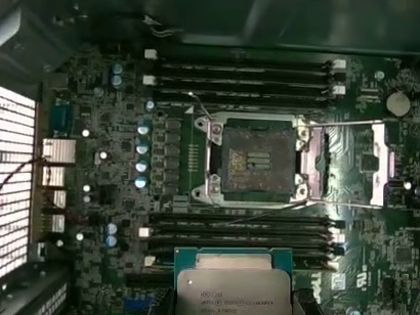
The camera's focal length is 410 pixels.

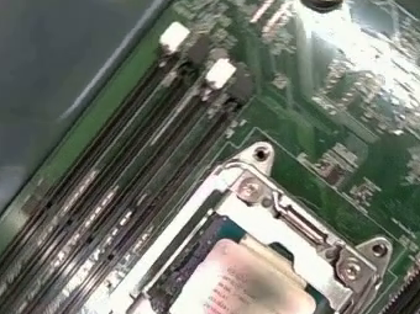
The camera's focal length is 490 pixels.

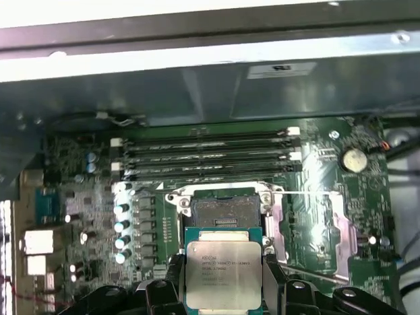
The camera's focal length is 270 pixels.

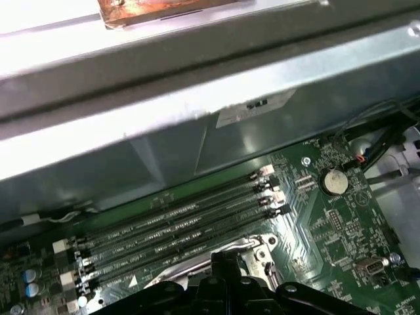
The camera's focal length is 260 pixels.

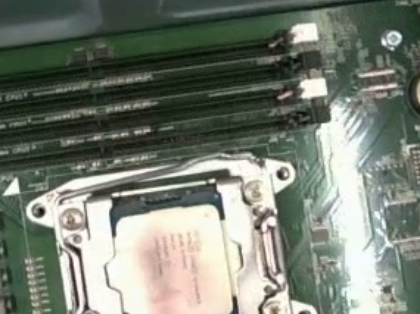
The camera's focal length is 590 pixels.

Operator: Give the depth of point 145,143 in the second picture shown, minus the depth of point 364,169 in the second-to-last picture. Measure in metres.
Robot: -0.046 metres
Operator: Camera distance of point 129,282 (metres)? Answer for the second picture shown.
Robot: 0.184 metres
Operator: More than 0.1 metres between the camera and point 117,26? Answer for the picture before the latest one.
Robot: yes
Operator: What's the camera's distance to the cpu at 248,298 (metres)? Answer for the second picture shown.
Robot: 0.175 metres
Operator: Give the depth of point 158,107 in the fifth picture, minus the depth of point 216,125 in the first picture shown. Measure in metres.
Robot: -0.094 metres
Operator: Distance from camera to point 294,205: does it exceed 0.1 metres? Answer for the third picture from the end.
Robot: yes
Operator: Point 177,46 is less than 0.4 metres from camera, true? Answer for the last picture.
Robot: yes
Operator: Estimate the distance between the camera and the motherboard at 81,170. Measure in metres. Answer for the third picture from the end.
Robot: 0.238 metres
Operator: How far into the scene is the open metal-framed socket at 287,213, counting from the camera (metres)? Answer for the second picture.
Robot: 0.178 metres
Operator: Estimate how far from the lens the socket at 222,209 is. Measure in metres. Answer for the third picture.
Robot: 0.228 metres
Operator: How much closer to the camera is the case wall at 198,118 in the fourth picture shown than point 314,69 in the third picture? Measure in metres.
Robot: 0.074 metres
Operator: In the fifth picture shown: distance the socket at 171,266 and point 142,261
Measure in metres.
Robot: 0.011 metres
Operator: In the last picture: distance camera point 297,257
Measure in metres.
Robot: 0.227 metres
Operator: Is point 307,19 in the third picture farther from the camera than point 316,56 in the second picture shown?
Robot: no
